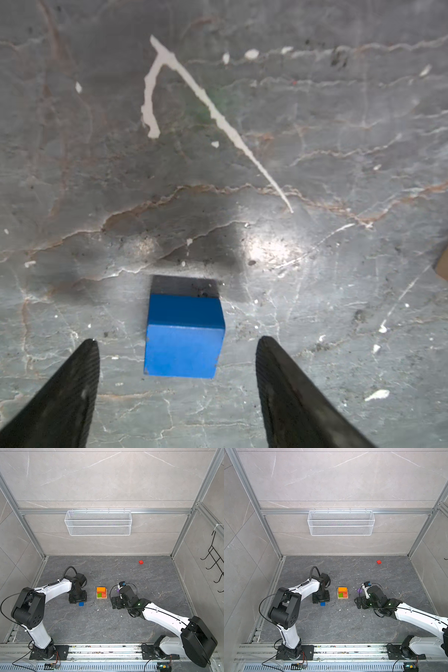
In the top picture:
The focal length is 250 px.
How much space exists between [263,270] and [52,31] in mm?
103

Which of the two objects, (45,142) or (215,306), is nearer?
(45,142)

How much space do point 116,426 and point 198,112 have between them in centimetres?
16.5

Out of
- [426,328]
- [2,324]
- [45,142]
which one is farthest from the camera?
[426,328]

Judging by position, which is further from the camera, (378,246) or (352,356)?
(352,356)

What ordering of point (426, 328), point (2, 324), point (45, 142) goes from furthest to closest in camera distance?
point (426, 328)
point (2, 324)
point (45, 142)

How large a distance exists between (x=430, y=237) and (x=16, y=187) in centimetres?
15.5

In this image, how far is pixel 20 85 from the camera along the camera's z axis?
62mm

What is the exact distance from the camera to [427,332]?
143mm

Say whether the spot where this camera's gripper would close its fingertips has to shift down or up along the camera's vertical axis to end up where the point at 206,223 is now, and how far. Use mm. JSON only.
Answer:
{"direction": "up", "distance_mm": 47}

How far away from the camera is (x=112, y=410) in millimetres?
135

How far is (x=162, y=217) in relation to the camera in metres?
0.089

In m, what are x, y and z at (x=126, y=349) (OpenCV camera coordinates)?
(-0.047, 0.056, 0.116)

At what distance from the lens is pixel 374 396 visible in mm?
162

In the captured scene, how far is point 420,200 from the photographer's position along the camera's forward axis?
0.106 m

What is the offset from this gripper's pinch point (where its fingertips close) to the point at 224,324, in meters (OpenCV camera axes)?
(0.017, -0.011, 0.006)

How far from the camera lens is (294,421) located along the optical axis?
0.229ft

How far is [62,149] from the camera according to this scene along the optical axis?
2.82 inches

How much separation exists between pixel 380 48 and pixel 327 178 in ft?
0.121

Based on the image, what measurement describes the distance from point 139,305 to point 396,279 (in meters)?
0.110

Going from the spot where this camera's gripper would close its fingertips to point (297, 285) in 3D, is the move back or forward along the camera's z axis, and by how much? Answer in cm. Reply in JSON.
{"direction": "forward", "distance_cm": 2.0}

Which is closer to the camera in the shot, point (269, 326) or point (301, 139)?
point (301, 139)

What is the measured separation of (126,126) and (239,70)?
0.122 ft

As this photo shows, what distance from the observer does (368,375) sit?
0.152 meters

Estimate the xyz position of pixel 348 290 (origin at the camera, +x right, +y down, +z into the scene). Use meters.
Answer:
(0.051, 0.027, 0.121)

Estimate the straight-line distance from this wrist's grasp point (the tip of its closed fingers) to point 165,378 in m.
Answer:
0.046

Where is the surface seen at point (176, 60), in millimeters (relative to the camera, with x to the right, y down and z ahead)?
(-14, -43, 68)
